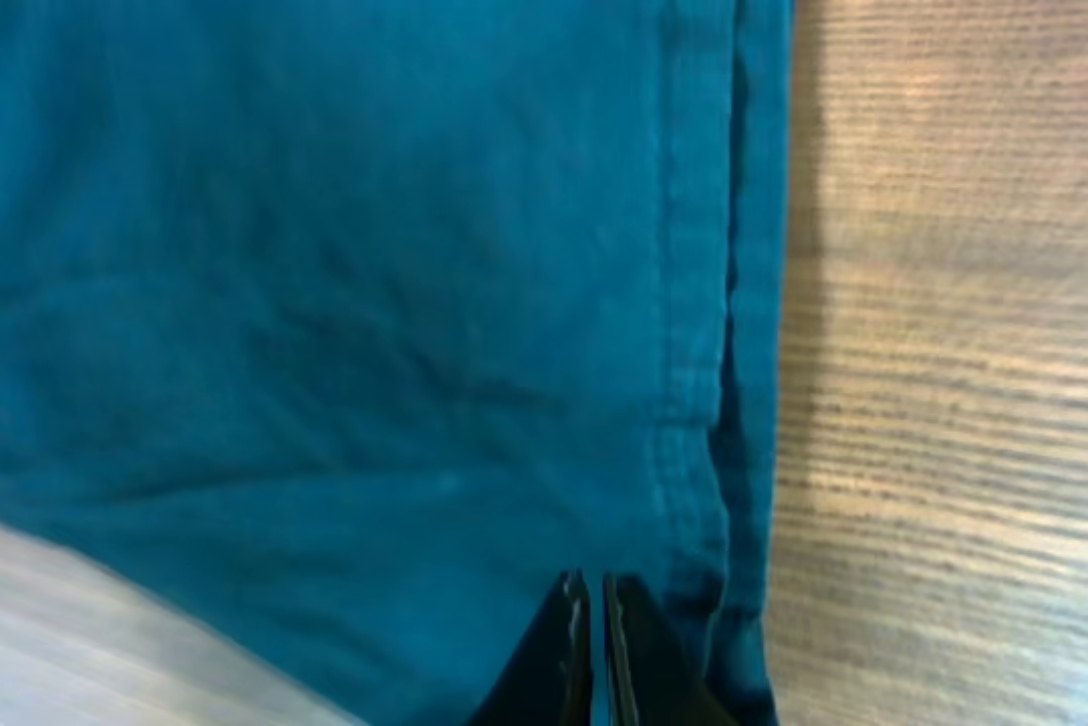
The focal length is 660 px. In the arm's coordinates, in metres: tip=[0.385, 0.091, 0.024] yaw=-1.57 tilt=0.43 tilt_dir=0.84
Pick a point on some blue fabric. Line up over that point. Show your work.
Blue fabric: pixel (377, 228)
Spot straight below the gripper: (660, 527)
Offset right in the picture ≈ -0.062 m
Offset up in the picture ≈ 0.055 m
Picture right, in the arm's axes = (cos(yaw), sin(yaw)) = (cos(-1.57), sin(-1.57)) = (0.001, -1.000)
Picture up, in the arm's axes = (-sin(yaw), cos(yaw)) = (1.000, 0.001)
Move = offset right × picture right + offset up × picture up = -0.062 × (0.001, -1.000) + 0.055 × (1.000, 0.001) = (0.055, 0.062) m
New position = tip + move = (0.385, 0.091) + (0.055, 0.062) = (0.440, 0.153) m
Distance to move = √(0.055² + 0.062²) = 0.083 m
Lined up already (within 0.02 m)? 0.083 ≥ 0.02, so no
